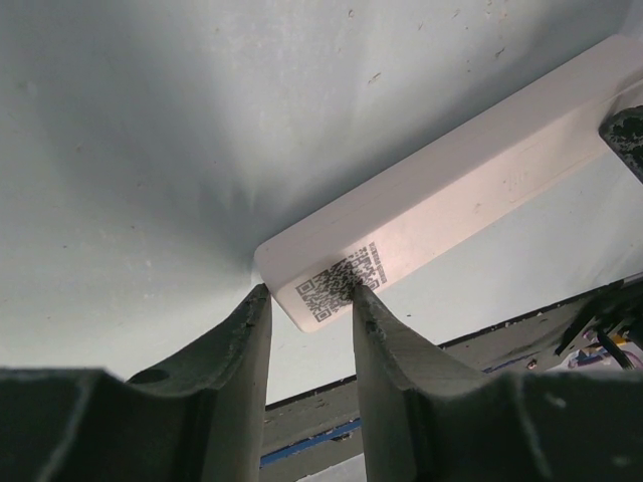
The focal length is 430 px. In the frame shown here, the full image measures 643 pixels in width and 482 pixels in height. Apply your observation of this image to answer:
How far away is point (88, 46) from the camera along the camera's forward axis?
8.6 centimetres

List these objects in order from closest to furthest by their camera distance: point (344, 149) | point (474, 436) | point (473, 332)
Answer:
point (474, 436), point (344, 149), point (473, 332)

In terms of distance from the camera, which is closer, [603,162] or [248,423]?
[248,423]

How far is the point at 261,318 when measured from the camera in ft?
0.37

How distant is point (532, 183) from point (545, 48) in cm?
4.4

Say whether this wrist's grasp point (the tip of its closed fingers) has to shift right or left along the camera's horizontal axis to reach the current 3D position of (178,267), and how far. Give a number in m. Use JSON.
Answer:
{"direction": "left", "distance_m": 0.042}

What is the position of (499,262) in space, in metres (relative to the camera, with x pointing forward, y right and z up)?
(0.232, 0.095, -0.012)

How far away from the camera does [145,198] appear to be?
11.4 cm

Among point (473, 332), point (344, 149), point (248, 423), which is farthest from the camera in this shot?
point (473, 332)

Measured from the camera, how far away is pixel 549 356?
39.7cm

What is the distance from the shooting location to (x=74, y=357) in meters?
0.14

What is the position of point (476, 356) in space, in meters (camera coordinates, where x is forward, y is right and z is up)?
(0.316, 0.114, -0.085)

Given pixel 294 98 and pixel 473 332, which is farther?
pixel 473 332

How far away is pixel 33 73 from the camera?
0.279 feet

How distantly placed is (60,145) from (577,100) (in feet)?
0.48

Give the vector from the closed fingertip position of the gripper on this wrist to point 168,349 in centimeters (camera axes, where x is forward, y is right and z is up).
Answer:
(1.0, -5.4, -2.1)

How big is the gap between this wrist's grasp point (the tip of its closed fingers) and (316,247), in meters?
0.02

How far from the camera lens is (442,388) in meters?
0.07

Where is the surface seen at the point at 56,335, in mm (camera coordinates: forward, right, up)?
(132, -82, -29)

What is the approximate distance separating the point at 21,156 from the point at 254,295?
6.9 cm

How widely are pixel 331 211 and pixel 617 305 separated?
0.33 m

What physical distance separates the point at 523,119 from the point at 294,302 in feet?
0.31

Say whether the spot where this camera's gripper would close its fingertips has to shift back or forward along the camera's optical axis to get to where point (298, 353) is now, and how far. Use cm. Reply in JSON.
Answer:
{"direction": "forward", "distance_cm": 5.4}

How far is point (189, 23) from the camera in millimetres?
91

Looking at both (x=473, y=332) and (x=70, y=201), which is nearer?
(x=70, y=201)

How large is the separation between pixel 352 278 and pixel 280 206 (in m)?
0.03

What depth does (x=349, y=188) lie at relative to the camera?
14.4 cm
